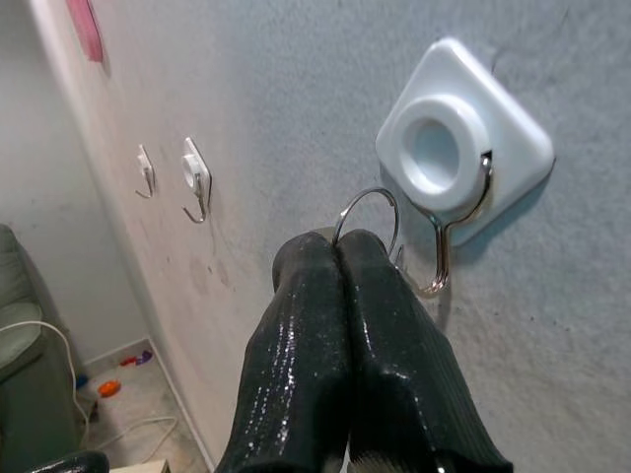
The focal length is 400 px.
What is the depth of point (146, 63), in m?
0.356
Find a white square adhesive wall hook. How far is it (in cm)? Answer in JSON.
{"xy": [464, 148], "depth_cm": 9.1}
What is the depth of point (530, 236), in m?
0.093
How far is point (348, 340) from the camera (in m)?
0.064
